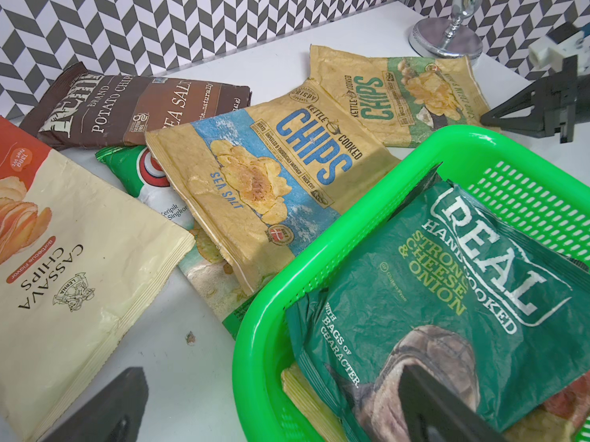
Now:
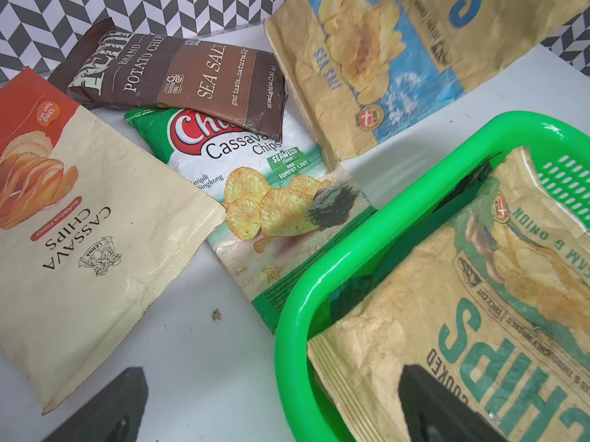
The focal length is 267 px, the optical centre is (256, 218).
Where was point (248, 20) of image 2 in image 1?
[214, 52]
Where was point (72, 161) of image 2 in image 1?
[45, 202]
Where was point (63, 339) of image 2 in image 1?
[40, 376]
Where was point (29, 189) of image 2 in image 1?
[5, 233]
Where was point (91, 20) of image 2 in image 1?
[62, 66]
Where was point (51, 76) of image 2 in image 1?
[23, 122]
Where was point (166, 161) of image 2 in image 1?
[136, 195]
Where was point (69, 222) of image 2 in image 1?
[43, 262]
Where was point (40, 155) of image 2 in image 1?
[14, 199]
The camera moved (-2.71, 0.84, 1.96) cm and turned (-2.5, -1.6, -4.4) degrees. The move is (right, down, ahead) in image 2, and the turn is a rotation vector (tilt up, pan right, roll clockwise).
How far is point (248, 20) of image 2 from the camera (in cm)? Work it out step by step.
Match in image 1: (214, 52)
Lens distortion: small, but non-square pixels can throw off triangulation
Depth by eye ≈ 47.4 cm
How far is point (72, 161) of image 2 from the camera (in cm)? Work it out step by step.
Match in image 1: (45, 202)
Lens distortion: small
Corrected for the turn = (45, 202) rotated by (2.5, 1.6, 4.4) degrees = (58, 175)
Shift in x = 58 − 72 = -14 px
Pixels from centre = 58 − 256 = -198 px
Depth = (focal length × move right − pixels from centre × move ahead) ÷ shift = (267 × (-2.71) − (-198) × 1.96) ÷ (-14) = (-723.57 − (-388.08)) ÷ (-14) = -335.49 ÷ (-14) = 24.0 cm
